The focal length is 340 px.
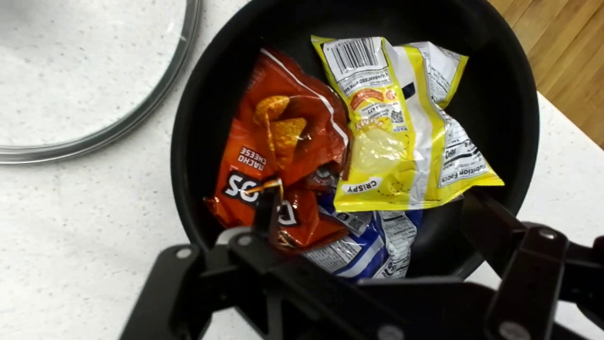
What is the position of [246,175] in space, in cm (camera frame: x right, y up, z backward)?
(-4.3, -0.7, -25.3)

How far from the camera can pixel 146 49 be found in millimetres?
259

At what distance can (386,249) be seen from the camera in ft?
0.912

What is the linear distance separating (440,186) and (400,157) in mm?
35

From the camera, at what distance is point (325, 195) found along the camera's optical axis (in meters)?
0.259

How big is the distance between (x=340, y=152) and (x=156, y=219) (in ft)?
0.595

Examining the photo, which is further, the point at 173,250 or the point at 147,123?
the point at 147,123

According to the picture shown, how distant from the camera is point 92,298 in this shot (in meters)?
0.313

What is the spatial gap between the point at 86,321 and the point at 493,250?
350 millimetres

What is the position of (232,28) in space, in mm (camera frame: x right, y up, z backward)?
(-44, 84, -210)

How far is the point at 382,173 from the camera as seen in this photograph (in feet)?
0.720

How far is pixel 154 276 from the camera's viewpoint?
9.5 centimetres

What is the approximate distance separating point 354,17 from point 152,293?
0.810 ft

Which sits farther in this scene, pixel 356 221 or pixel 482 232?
pixel 356 221

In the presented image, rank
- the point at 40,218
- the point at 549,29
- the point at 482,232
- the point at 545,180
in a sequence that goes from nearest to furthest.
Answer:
the point at 482,232 < the point at 40,218 < the point at 545,180 < the point at 549,29

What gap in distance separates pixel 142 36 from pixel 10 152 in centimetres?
13.6

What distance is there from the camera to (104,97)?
26.4cm

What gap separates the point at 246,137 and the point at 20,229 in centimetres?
20.6

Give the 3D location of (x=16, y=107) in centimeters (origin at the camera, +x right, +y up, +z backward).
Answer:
(-21.4, 4.4, -25.6)

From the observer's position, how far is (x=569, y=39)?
125.4 cm

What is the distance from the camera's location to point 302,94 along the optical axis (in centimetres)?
23.3

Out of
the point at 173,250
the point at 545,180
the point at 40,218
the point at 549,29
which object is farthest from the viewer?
the point at 549,29

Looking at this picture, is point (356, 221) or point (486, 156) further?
point (486, 156)
